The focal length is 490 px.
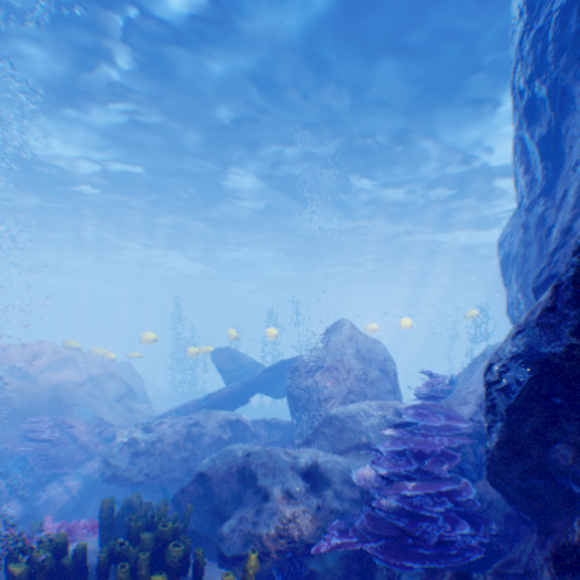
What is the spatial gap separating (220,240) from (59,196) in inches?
450

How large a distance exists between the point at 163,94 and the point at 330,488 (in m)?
15.3

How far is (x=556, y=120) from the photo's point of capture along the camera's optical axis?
7.45 metres

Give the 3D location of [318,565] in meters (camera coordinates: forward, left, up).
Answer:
(5.49, -0.34, -3.38)

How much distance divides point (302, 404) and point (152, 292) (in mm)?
63099

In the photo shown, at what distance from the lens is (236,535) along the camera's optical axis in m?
5.76

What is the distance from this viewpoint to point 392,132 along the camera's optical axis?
19.1 meters

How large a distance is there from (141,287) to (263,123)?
51.8 meters

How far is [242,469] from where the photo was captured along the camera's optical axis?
6.69m

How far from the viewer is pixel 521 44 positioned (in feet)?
26.0

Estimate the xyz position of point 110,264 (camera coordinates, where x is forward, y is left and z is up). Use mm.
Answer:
(51127, 17625, 2008)

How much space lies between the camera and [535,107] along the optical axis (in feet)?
26.5

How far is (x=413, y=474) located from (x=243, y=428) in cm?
787

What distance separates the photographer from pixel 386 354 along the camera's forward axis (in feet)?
41.0

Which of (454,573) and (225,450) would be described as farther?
(225,450)

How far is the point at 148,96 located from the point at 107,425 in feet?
36.3

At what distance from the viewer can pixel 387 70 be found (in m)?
15.3

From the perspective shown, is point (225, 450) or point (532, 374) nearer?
point (532, 374)

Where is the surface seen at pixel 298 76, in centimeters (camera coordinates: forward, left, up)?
(1608, -36, 635)

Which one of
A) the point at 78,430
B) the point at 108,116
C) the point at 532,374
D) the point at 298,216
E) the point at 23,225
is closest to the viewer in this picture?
the point at 532,374

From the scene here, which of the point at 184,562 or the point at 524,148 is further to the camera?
the point at 524,148

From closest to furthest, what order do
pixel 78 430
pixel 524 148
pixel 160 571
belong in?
pixel 160 571 < pixel 524 148 < pixel 78 430

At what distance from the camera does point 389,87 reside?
53.1 ft
